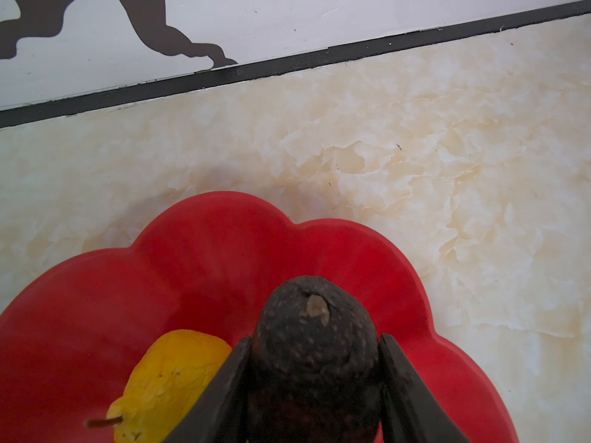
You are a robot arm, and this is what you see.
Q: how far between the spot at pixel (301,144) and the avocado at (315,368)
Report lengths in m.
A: ~0.173 m
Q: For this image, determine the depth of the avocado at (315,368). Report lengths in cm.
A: ~6.8 cm
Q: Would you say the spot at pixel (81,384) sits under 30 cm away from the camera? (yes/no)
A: yes
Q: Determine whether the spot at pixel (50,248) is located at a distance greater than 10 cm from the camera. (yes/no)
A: yes
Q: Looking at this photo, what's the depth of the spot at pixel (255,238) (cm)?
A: ~14.6 cm
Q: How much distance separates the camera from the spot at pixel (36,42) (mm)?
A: ~209 mm
